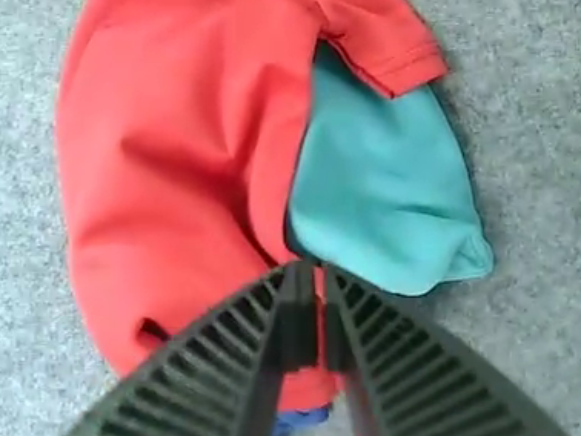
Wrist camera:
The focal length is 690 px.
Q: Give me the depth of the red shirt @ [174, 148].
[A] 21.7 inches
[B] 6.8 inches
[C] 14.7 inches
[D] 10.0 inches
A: [D]
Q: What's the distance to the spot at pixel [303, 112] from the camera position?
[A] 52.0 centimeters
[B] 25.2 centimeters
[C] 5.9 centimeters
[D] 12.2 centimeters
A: [B]
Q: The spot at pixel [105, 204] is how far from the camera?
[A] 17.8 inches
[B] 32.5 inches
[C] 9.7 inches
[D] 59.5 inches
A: [C]
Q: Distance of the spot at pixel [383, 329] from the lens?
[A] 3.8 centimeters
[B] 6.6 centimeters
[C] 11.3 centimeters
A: [C]
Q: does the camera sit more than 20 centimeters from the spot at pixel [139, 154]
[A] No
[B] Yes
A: [B]
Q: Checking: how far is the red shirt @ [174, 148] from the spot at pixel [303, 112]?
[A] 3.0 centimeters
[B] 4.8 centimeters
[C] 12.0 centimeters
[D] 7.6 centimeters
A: [B]
